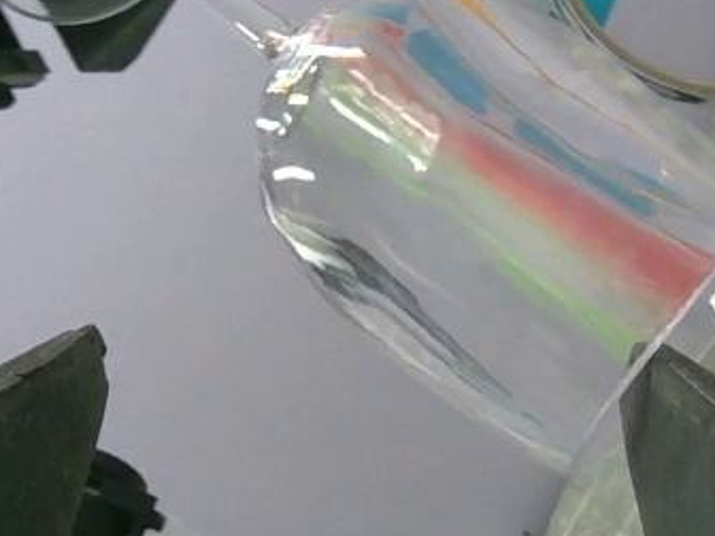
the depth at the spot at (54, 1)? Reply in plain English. It's roughly 23.8 cm from the lens.
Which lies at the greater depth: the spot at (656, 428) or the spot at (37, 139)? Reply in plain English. That's the spot at (37, 139).
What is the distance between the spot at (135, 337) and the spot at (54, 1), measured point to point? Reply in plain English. Estimated: 63.0 cm.
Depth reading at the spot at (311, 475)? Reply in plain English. I'd say 86.2 cm.
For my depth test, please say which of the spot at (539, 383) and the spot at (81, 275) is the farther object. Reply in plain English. The spot at (81, 275) is the farther one.
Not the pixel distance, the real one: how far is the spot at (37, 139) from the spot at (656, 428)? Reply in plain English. ~78.6 cm
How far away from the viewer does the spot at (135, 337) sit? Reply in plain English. 84.3 cm from the camera.
